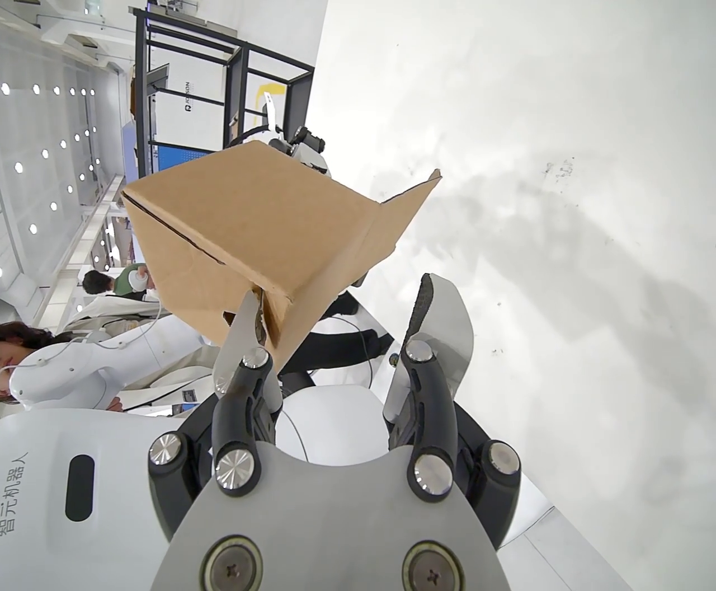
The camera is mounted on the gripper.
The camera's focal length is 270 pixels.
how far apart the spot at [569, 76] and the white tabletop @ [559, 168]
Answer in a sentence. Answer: A straight line from the spot at [569, 76] to the white tabletop @ [559, 168] would be 3.3 inches long.
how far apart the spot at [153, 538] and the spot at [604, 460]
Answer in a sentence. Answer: A straight line from the spot at [153, 538] to the spot at [604, 460] would be 16.6 inches long.
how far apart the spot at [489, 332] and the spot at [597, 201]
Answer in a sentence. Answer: A straight line from the spot at [489, 332] to the spot at [597, 201] would be 6.5 inches long.
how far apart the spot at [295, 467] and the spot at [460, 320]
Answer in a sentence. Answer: A straight line from the spot at [295, 467] to the spot at [460, 320] would be 2.8 inches long.
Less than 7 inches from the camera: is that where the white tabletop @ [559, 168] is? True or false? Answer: False
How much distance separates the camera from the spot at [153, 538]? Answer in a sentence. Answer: Seen from the camera, the spot at [153, 538] lies at a depth of 9.2 inches.
